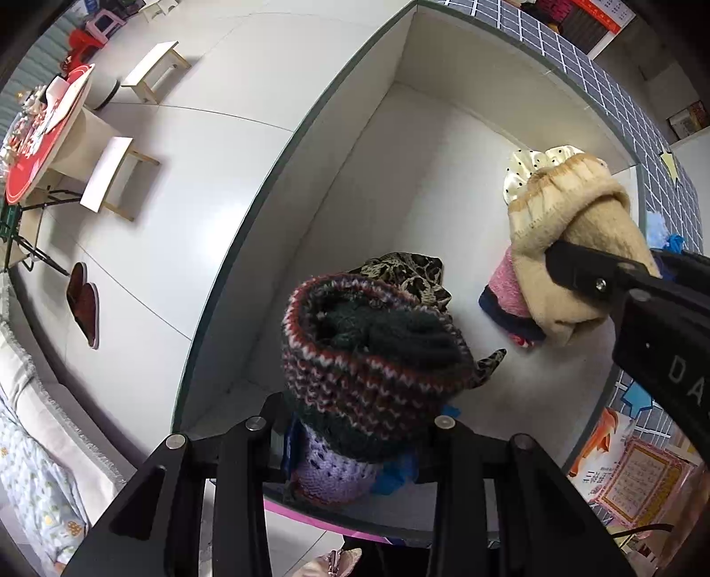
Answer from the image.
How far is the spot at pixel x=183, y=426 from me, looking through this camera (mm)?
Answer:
In this image, the depth of the spot at pixel x=183, y=426 is roughly 94 millimetres.
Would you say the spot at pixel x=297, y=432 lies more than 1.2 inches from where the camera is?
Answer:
yes
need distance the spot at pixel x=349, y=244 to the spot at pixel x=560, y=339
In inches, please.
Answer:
The segment joining the spot at pixel x=349, y=244 and the spot at pixel x=560, y=339 has a length of 5.6 inches.
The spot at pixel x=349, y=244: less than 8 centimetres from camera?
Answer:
no
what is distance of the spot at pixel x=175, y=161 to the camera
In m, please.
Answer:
The range from the camera to the spot at pixel x=175, y=161 is 0.749 metres.
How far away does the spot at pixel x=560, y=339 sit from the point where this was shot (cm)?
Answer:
The spot at pixel x=560, y=339 appears at a camera distance of 10.0 centimetres.
